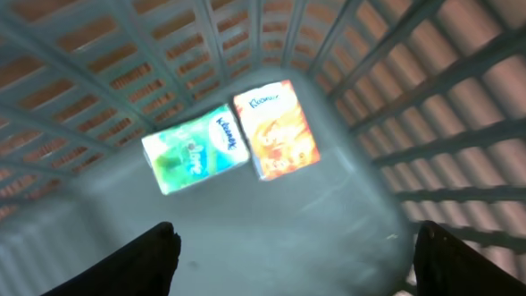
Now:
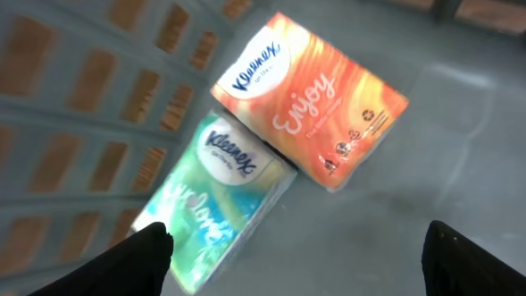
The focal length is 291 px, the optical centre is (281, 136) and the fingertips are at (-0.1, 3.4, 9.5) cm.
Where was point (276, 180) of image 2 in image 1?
[241, 160]
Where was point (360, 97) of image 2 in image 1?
[303, 145]
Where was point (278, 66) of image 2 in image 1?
[275, 107]
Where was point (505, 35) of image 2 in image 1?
[366, 156]
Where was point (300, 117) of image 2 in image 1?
[273, 138]
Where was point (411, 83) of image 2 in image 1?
[324, 150]
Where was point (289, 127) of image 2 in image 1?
[265, 140]
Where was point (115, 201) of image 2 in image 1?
[133, 113]
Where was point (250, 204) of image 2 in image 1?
[223, 165]
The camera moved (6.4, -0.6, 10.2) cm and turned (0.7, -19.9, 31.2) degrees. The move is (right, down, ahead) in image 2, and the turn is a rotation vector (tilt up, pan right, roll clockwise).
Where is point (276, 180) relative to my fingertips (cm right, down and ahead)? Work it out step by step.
Match in image 1: (241, 160)
Lens distortion: small
Without the rotation = (241, 160) rotated by (-0.7, 19.9, -31.2) degrees = (358, 154)
Disparity in x = 358 - 276 = 82 px
Pixels from centre = 358 - 281 = 77 px
Depth = (focal length * move right - pixels from centre * move ahead) / disparity = (291 * 6.4 - 77 * 10.2) / 82 = (1862.4 - 785.4) / 82 = 1077 / 82 = 13.1 cm
Right of the camera = (x - centre x) * depth / focal length = (276 - 281) * 13.1 / 291 = -0.2 cm
Down from the camera = (y - centre y) * depth / focal length = (180 - 136) * 13.1 / 291 = 2.0 cm
From the fingertips = (right, down, depth) - fingertips = (-0.2, 2.0, 13.1) - (-0.1, 3.4, 9.5) = (-0.1, -1.4, 3.6) cm
Between the fingers? no
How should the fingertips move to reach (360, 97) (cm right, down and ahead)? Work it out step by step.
Match in image 1: (303, 145)
Lens distortion: small
Without the rotation = (303, 145) rotated by (-0.7, 19.9, -31.2) degrees = (409, 107)
Disparity in x = 409 - 360 = 49 px
Pixels from centre = 409 - 281 = 128 px
Depth = (focal length * move right - pixels from centre * move ahead) / disparity = (291 * 6.4 - 128 * 10.2) / 49 = (1862.4 - 1305.6) / 49 = 556.8 / 49 = 11.4 cm
Right of the camera = (x - centre x) * depth / focal length = (360 - 281) * 11.4 / 291 = 3.1 cm
Down from the camera = (y - centre y) * depth / focal length = (97 - 136) * 11.4 / 291 = -1.5 cm
From the fingertips = (right, down, depth) - fingertips = (3.1, -1.5, 11.4) - (-0.1, 3.4, 9.5) = (3.2, -4.9, 1.9) cm
Between the fingers? no
